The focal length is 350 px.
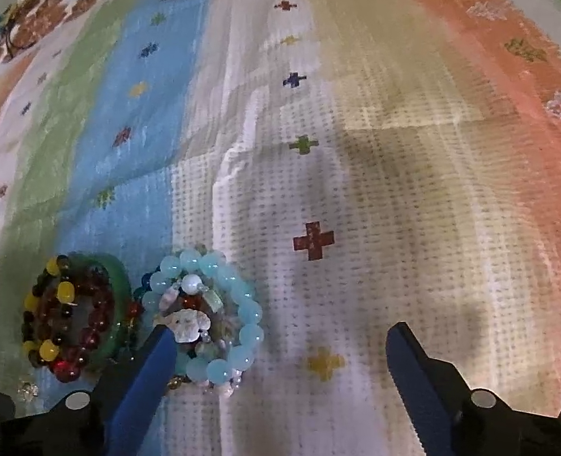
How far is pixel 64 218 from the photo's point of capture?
0.770 feet

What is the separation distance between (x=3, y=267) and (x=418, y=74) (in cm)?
36.6

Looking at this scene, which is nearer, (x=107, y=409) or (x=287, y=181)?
(x=107, y=409)

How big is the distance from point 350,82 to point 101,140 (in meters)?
0.202

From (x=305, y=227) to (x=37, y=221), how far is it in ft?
0.763

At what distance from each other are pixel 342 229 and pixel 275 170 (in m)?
0.053

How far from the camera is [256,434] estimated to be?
0.452 ft

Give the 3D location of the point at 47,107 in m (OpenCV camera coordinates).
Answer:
(-0.270, -0.143, 0.320)

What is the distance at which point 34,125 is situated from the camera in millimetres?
314

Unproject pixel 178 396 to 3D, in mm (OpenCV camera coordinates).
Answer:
(-52, 84, 156)

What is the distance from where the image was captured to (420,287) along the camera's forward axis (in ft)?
0.483

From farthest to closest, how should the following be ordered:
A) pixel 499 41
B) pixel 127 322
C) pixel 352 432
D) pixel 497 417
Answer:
pixel 499 41 → pixel 127 322 → pixel 352 432 → pixel 497 417

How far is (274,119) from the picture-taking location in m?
0.209

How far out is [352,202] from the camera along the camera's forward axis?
0.171 metres

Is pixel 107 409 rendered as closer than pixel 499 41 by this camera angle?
Yes

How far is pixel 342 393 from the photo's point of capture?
0.137 metres

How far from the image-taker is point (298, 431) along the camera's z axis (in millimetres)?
133

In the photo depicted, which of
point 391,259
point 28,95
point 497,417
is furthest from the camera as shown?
point 28,95

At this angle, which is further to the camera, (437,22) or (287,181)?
(437,22)

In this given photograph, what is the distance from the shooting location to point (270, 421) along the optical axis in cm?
13.9

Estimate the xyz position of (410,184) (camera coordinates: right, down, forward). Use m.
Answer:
(0.066, -0.023, 0.168)

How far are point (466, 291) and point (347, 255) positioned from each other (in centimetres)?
5.9

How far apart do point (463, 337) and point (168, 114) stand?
24.0 cm
